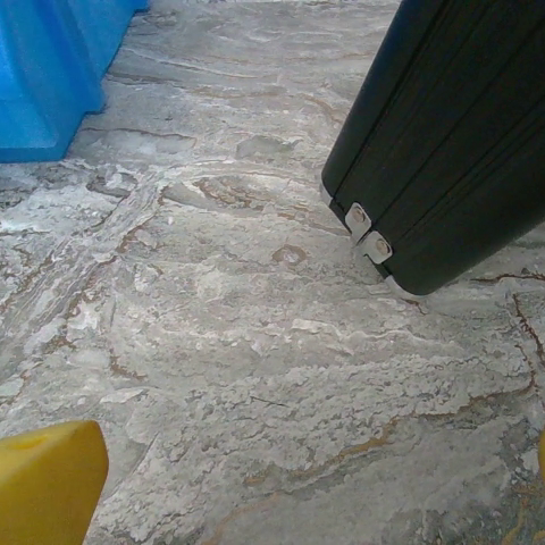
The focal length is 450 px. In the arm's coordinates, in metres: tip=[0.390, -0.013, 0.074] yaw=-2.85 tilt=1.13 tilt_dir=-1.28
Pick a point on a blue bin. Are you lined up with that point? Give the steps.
Blue bin: at (31, 57)
Going straight down, the gripper lands at: (325, 503)
Offset right in the picture: about -0.125 m
Offset up in the picture: about 0.165 m
Picture right, in the arm's axes = (cos(yaw), sin(yaw)) = (cos(-2.85), sin(-2.85)) = (-0.958, -0.287)
Picture up, in the arm's axes = (-sin(yaw), cos(yaw)) = (0.287, -0.958)
Move = offset right * picture right + offset up * picture up = -0.125 * (-0.958, -0.287) + 0.165 * (0.287, -0.958) = (0.167, -0.122) m
New position = tip + move = (0.390, -0.013) + (0.167, -0.122) = (0.557, -0.135) m
Length of the move = sqrt(0.167^2 + (-0.122)^2) = 0.207 m
Lined up (within 0.02 m)? 0.207 >= 0.02, so no
